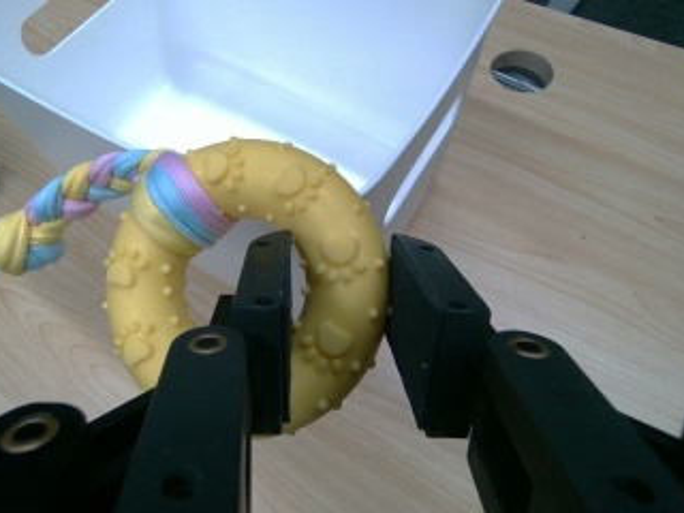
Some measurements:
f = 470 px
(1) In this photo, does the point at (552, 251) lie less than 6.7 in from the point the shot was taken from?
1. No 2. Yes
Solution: 1
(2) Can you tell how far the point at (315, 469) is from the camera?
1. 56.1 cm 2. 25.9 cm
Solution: 2
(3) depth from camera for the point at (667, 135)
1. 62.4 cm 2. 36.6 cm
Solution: 2
